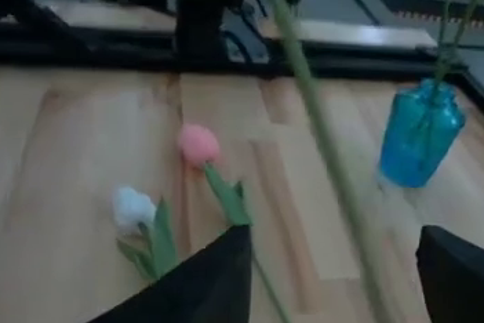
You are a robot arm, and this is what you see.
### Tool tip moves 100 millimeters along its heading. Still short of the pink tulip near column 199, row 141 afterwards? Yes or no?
Yes

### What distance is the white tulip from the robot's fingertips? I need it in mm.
269

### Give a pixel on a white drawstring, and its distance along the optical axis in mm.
Not visible

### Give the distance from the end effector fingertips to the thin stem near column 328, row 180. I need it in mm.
323

